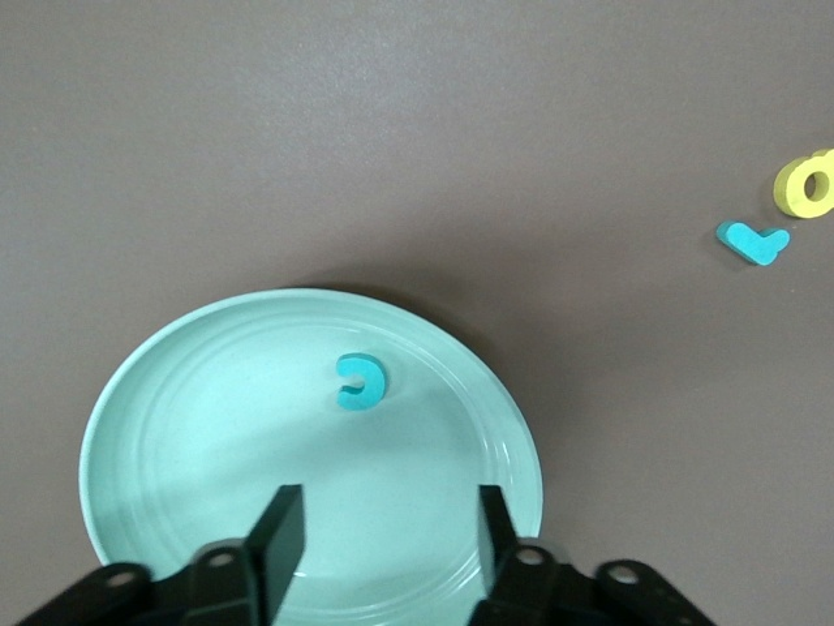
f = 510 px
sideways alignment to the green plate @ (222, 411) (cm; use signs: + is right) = -8.0
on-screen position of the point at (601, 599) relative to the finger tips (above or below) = below
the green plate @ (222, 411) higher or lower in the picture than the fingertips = higher
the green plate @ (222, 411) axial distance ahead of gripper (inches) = 2.5
